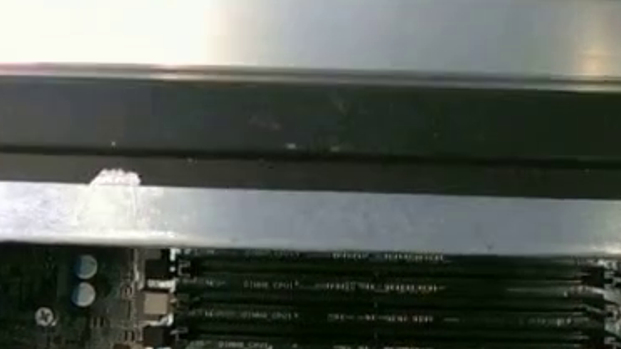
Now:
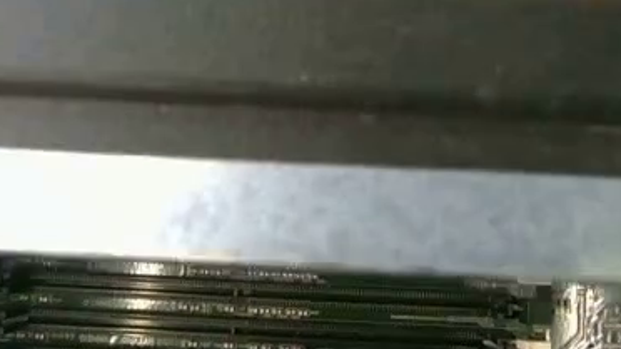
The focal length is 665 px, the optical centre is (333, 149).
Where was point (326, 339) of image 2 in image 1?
[452, 310]
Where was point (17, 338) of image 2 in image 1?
[189, 315]
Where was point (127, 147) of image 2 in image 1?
[564, 196]
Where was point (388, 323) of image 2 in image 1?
[504, 295]
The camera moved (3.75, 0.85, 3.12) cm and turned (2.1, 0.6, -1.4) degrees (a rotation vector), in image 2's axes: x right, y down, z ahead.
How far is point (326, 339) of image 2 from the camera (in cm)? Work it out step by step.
Match in image 1: (452, 310)
Lens distortion: small
Corrected for the turn = (452, 310) rotated by (-2.1, -0.6, 1.4) degrees = (442, 339)
Shift in x = 442 - 326 = 116 px
Pixels from centre = 442 - 333 = 109 px
Depth = (focal length * move right - pixels from centre * move ahead) / shift = (665 * 3.75 - 109 * 3.12) / 116 = (2493.75 - 340.08) / 116 = 2153.67 / 116 = 18.6 cm
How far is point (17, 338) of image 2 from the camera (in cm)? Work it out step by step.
Match in image 1: (189, 315)
Lens distortion: small
Corrected for the turn = (189, 315) rotated by (-2.1, -0.6, 1.4) degrees = (176, 338)
Shift in x = 176 - 17 = 159 px
Pixels from centre = 176 - 333 = -157 px
Depth = (focal length * move right - pixels from centre * move ahead) / shift = (665 * 3.75 - (-157) * 3.12) / 159 = (2493.75 - (-489.84)) / 159 = 2983.59 / 159 = 18.8 cm
